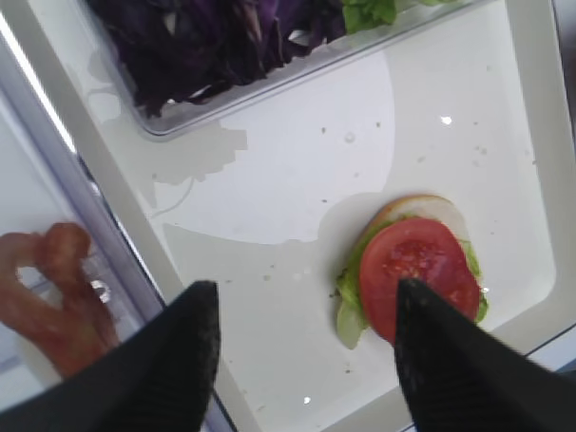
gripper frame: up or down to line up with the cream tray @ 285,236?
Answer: down
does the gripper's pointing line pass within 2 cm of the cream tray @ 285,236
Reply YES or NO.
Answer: NO
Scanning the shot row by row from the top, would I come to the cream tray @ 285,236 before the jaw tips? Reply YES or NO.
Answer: YES
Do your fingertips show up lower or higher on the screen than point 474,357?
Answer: higher
